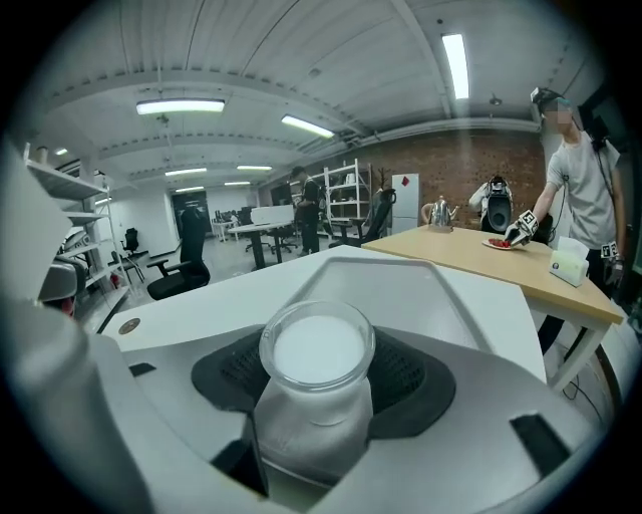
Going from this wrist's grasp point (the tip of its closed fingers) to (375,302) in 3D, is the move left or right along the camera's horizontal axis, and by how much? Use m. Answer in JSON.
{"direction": "right", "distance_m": 0.095}

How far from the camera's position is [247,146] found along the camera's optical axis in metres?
3.088

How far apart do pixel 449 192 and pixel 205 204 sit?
7841 mm

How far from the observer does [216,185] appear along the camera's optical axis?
193.04 inches

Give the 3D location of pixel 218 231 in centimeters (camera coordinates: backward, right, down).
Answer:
(-570.1, -441.0, -96.3)

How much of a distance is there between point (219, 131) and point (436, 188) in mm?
4787

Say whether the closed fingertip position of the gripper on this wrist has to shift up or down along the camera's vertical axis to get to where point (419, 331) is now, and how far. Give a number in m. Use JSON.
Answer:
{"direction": "down", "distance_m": 0.047}

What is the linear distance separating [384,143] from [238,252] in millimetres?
4534

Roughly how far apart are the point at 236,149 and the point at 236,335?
495.0 cm

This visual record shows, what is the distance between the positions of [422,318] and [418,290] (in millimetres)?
80

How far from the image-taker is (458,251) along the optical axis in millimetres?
482

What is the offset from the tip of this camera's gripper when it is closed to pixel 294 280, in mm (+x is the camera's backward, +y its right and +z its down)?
(-265, -61, 13)

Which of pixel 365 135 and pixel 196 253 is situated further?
pixel 365 135

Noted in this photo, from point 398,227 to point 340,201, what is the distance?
181.4 centimetres

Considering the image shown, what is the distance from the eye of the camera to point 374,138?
288.6 centimetres

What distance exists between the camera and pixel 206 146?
2.588 meters

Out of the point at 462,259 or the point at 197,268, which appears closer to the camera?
the point at 462,259

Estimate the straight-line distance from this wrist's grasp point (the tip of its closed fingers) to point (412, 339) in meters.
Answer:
0.138

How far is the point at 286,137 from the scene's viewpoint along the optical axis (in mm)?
3335

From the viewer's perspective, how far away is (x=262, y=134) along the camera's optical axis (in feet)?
9.748

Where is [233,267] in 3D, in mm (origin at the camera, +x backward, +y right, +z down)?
(-2651, -1689, 258)

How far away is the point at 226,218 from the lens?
5.299 meters

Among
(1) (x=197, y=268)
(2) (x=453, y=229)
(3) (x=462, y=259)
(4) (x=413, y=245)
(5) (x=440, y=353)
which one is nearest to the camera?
(5) (x=440, y=353)

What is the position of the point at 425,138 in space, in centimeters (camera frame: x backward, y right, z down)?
(-236.8, 220.0, -245.6)

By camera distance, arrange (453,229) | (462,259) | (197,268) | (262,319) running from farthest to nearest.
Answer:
(197,268) > (453,229) > (462,259) > (262,319)

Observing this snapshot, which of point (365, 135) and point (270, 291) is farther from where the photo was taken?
point (365, 135)

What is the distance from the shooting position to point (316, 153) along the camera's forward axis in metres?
4.081
